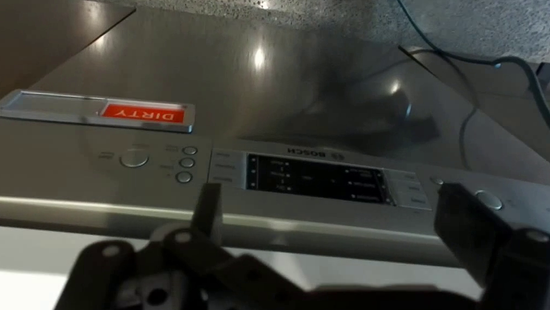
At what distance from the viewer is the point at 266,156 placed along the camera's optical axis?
34.0 centimetres

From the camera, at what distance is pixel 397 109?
544 mm

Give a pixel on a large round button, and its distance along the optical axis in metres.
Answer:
(133, 159), 0.307 metres

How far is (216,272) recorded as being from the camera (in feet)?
0.299

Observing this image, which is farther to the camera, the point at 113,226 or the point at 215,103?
the point at 215,103

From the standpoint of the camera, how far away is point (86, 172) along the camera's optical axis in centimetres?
29.0

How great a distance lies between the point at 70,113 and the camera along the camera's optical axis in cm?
35.7

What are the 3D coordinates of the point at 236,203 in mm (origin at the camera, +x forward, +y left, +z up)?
(289, 28, -36)

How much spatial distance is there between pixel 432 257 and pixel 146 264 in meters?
0.253

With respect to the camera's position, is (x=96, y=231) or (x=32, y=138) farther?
(x=32, y=138)

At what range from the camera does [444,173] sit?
0.370m

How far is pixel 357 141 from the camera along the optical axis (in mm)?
429

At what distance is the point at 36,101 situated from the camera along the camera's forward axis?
369 mm

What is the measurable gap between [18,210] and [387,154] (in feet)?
1.070

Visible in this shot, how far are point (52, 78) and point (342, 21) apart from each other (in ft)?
2.389

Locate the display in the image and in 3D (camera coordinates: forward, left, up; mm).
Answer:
(318, 179), at (327, -35, -20)

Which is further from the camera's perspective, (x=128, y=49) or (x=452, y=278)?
(x=128, y=49)

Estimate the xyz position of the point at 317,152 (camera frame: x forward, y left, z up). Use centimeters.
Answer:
(35.6, -3.7, 0.2)

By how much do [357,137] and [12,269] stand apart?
333mm
